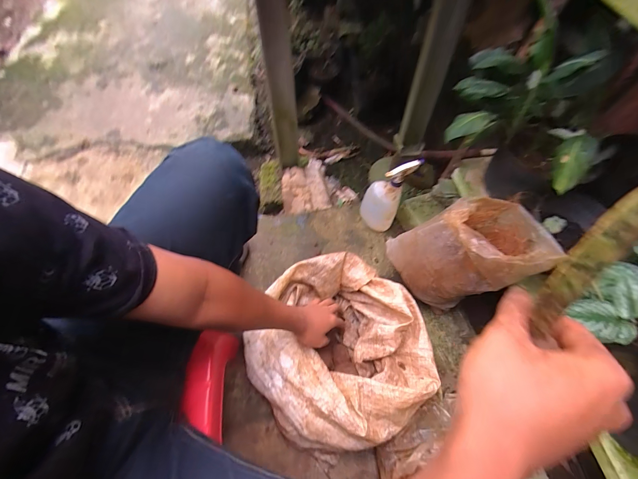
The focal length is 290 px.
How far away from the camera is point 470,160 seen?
835 mm

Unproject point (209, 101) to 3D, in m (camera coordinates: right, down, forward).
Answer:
(-0.430, -0.539, 1.129)

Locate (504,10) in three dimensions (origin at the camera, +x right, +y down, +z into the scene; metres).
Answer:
(0.607, -0.751, 0.944)

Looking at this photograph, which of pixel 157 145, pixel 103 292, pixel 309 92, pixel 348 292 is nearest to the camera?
pixel 103 292

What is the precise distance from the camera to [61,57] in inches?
49.47

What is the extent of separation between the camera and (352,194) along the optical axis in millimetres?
1070

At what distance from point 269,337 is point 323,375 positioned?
0.469 feet

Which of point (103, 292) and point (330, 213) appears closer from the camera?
point (103, 292)

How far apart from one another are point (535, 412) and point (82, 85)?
1604mm

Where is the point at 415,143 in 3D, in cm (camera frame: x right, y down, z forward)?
(32.9, -32.7, 98.4)

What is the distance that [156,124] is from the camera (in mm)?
1130

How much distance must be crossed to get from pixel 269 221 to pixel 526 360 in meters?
0.77

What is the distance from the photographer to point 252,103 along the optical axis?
1.19 m

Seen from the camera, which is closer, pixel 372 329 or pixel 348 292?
pixel 372 329

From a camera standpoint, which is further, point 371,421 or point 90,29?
point 90,29

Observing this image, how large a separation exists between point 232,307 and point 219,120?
932 mm

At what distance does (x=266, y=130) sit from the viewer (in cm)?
112.4

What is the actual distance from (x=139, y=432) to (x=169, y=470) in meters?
0.06

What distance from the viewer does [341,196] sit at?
100.1 centimetres

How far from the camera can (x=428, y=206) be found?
2.827 feet

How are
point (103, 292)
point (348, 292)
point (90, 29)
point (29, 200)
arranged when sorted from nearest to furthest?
1. point (29, 200)
2. point (103, 292)
3. point (348, 292)
4. point (90, 29)

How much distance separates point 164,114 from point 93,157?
0.30 metres

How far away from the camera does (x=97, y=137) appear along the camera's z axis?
41.62 inches
